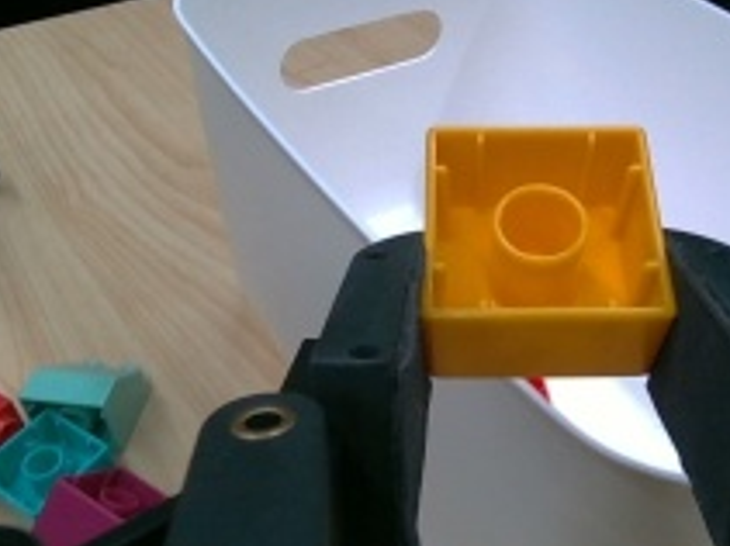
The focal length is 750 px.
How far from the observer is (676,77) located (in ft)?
0.962

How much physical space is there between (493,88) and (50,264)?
0.231m

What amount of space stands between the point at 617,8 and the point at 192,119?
0.886 ft

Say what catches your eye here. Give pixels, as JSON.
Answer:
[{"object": "orange block", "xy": [537, 247]}]

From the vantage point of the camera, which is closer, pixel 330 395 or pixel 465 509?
pixel 330 395

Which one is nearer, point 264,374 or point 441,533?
point 441,533

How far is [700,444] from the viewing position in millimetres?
79

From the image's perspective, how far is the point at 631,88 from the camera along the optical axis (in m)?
0.316

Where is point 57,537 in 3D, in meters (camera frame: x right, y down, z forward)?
(-0.098, 0.086, 0.265)

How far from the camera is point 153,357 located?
0.344 m

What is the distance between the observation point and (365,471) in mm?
75

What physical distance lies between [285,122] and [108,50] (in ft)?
0.813

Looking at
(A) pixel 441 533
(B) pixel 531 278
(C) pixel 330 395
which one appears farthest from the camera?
(A) pixel 441 533

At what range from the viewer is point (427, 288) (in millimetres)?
94

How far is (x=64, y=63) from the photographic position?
1.697ft

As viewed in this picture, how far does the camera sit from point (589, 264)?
109 millimetres

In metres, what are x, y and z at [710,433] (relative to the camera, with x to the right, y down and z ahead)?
(0.037, 0.017, 0.076)

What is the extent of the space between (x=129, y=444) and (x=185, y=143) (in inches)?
7.96
